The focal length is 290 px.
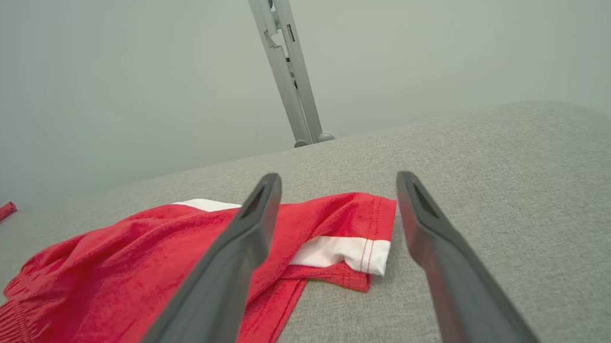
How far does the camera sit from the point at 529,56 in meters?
0.575

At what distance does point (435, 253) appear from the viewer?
0.238 ft

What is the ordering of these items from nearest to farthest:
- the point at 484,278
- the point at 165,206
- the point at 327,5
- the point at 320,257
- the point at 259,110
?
1. the point at 484,278
2. the point at 320,257
3. the point at 165,206
4. the point at 327,5
5. the point at 259,110

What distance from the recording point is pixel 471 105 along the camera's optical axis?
0.648 m

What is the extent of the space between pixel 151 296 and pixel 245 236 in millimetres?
176

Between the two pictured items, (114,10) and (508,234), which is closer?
(508,234)

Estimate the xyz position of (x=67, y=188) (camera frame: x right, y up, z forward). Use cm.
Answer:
(-67.9, -5.0, 86.1)

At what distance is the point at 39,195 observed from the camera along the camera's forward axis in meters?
0.882

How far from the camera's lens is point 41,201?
893 mm

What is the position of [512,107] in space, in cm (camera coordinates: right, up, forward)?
(29.4, 9.1, 37.9)

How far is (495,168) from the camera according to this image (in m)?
0.269

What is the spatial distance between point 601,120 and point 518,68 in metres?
0.358

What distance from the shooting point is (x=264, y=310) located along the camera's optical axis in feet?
0.679

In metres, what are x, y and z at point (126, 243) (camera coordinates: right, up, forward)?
(-0.136, -0.054, 0.230)

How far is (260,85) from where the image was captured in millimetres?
659

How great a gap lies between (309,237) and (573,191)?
0.733ft

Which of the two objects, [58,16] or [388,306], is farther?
[58,16]

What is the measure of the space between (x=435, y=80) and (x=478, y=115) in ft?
0.934

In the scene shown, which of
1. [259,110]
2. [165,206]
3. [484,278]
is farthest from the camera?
[259,110]

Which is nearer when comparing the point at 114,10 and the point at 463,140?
the point at 463,140

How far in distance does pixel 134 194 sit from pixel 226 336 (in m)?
0.428

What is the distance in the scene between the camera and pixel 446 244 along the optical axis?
0.073 m

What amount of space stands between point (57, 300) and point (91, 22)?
2.094 ft
